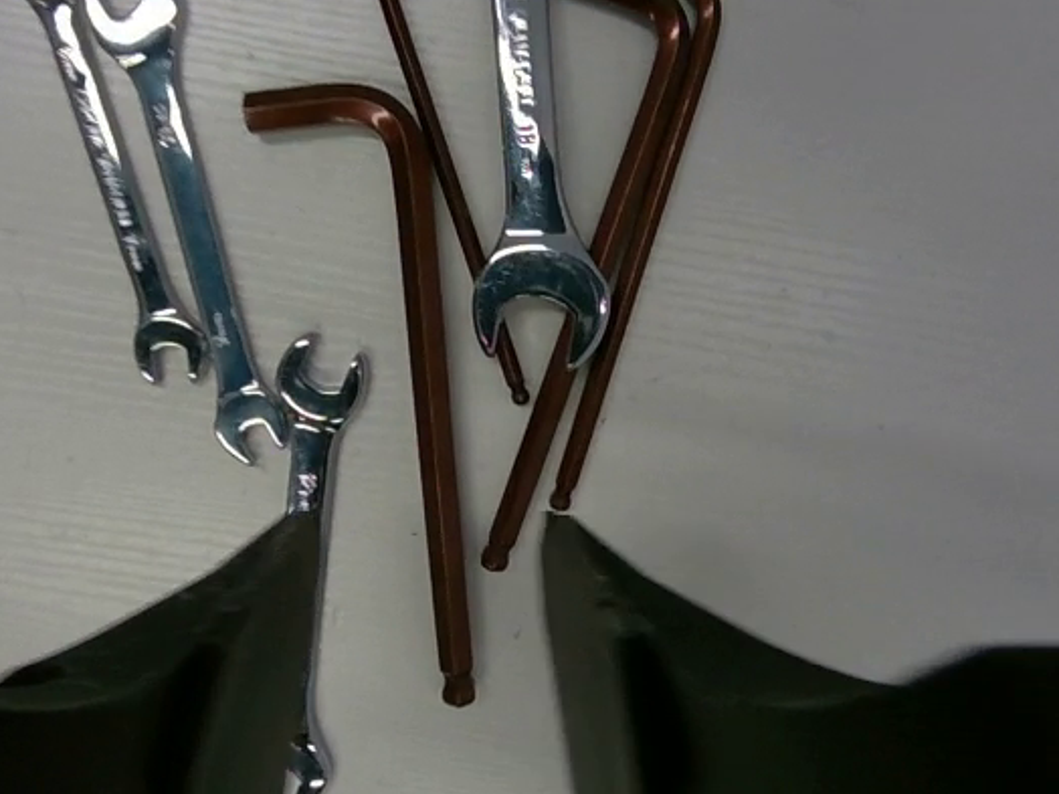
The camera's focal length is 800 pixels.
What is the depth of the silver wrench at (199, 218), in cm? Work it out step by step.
True size ~ 11.6 cm
Endpoints: (135, 9), (262, 424)
Apparent size = sqrt((262 - 135)**2 + (424 - 9)**2) = 434 px
Depth = focal length * true size / apparent size = 800 * 11.6 / 434 = 21.4 cm
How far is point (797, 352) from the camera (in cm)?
21.3
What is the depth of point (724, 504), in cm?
22.3
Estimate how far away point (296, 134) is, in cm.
21.2
